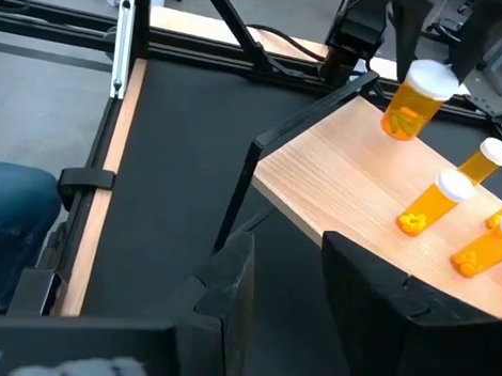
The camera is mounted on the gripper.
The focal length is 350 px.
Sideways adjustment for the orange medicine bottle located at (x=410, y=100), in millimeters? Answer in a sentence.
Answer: To be in line with the orange medicine bottle located at (x=410, y=100), the fingertips should slide 127 mm right.
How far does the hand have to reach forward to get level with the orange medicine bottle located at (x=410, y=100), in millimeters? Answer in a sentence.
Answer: Counting only the direction the gripper points, the orange medicine bottle located at (x=410, y=100) is ahead of the jaw tips by 215 mm.
